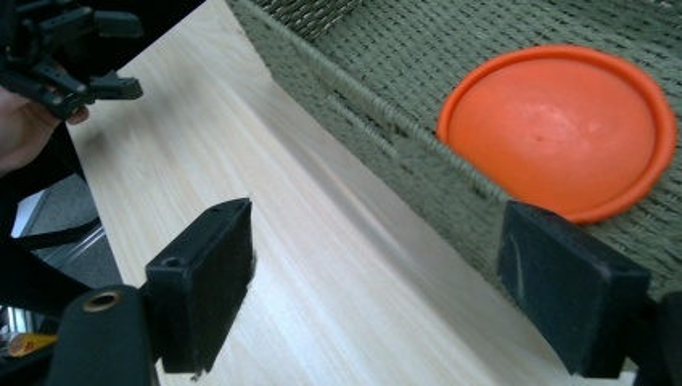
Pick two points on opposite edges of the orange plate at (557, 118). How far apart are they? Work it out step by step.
Real size: about 14.5 cm
Opposite edges: (487, 63), (649, 190)
Size in pixels = sqrt((649 - 487)^2 + (190 - 63)^2) = 206 px
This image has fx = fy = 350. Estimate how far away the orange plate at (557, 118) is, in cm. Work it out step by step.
Depth = focal length * real size / size in pixels = 350 * 14.5 / 206 = 24.6 cm
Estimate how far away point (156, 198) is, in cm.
37.7
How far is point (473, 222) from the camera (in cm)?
18.9
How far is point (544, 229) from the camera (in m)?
0.081
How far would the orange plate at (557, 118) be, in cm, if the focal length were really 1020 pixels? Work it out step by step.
Depth = focal length * real size / size in pixels = 1020 * 14.5 / 206 = 71.8 cm
